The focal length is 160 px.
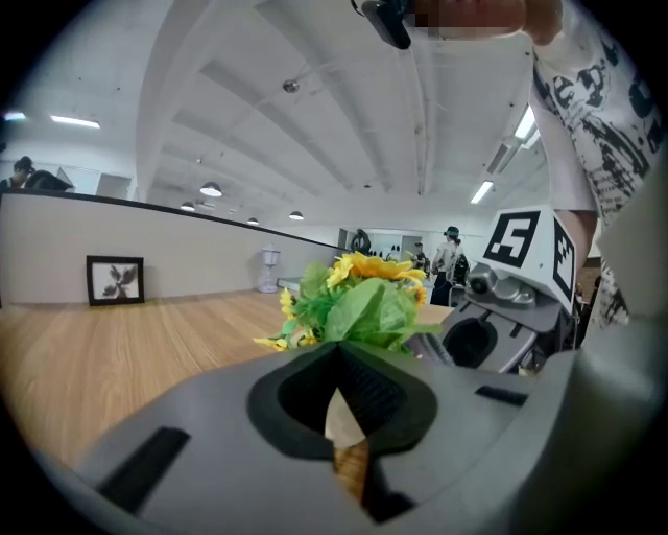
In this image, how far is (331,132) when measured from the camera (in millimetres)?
2831

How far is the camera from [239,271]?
1.732 feet

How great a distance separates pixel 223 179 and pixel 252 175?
949mm

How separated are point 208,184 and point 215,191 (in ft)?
0.772

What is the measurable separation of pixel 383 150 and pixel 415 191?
2226 millimetres

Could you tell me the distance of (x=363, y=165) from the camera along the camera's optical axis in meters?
3.945

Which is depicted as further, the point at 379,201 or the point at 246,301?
the point at 379,201

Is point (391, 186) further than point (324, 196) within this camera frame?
No

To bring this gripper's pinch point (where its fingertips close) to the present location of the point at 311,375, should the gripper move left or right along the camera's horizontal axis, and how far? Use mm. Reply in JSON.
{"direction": "left", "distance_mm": 21}

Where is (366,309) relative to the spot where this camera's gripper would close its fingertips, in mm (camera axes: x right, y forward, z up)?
(17, 11, 17)

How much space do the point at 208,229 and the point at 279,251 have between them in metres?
0.262

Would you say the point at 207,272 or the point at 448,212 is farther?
the point at 448,212

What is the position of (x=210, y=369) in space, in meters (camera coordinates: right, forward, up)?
(-0.159, 0.147, -0.134)

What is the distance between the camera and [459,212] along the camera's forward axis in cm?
409.5

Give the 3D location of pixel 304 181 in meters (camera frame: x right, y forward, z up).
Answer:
(-1.052, 4.964, 2.855)

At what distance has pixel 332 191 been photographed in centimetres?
588.2

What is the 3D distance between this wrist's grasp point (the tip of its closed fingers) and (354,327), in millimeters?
13

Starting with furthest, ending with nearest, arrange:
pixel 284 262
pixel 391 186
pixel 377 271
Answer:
pixel 391 186 > pixel 284 262 > pixel 377 271

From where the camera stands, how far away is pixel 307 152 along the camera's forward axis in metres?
3.492

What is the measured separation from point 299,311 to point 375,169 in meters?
4.744

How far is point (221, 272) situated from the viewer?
466 millimetres

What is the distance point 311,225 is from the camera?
20.470ft

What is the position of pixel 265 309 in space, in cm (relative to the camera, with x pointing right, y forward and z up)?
(-18.7, 39.5, -12.2)

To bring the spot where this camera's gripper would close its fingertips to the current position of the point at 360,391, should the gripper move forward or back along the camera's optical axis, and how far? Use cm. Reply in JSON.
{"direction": "back", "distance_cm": 3.2}

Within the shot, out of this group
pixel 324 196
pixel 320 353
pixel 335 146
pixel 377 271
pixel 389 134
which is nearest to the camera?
pixel 320 353

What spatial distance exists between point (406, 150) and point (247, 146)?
384.5 centimetres

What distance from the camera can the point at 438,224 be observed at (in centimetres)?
448.9
